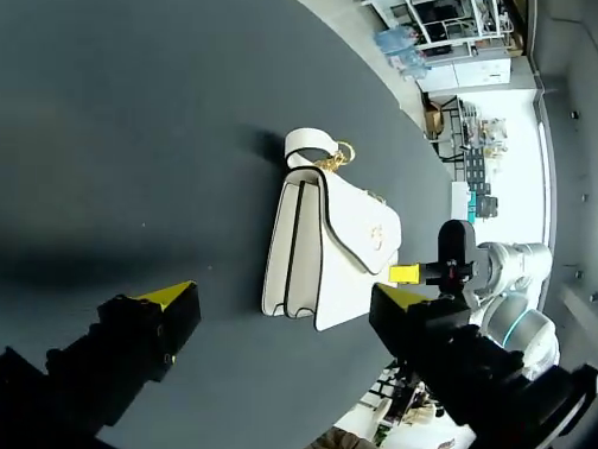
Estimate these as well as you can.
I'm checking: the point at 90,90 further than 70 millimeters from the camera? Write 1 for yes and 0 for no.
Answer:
1
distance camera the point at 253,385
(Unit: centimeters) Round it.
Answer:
22 centimeters
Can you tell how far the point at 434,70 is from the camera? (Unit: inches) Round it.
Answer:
131 inches
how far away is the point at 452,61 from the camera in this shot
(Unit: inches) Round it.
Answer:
116 inches
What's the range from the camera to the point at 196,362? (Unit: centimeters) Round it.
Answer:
17 centimeters
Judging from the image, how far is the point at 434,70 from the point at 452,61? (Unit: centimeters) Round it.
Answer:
43 centimeters
